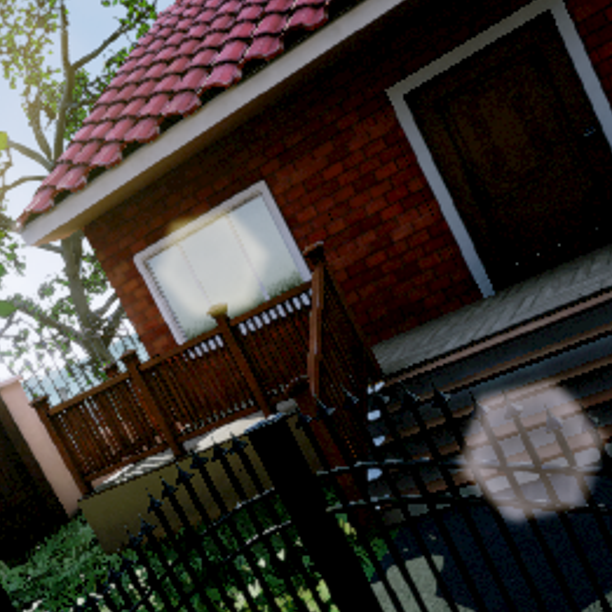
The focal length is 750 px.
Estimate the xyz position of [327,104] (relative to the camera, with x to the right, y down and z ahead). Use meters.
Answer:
(0.23, -2.01, 7.64)

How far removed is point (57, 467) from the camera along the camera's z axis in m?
10.7

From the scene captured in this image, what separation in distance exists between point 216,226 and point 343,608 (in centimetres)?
662

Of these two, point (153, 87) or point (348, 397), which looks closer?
point (348, 397)

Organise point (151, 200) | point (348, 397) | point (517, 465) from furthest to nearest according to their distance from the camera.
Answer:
point (151, 200), point (348, 397), point (517, 465)

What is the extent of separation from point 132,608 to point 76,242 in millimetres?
30269

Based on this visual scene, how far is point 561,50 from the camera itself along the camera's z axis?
262 inches

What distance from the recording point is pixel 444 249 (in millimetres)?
7482

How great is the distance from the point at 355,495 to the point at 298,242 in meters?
3.77

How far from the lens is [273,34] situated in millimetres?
7446

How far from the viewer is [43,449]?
10682mm

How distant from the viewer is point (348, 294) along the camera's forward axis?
803 cm

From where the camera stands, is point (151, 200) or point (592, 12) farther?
point (151, 200)

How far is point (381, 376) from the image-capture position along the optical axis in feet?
19.5

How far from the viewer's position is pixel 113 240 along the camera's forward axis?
9.13 metres

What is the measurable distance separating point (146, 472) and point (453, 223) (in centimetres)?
380

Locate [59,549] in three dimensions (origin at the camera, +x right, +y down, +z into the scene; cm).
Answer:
(-290, 290, 891)

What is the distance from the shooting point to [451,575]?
153 inches

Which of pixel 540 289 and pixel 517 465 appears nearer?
pixel 517 465

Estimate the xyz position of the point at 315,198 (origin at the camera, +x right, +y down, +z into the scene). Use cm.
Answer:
(11, -111, 793)

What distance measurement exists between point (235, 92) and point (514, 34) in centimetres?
264

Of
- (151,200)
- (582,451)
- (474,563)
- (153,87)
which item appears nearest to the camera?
(474,563)

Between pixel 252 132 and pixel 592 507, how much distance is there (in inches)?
265
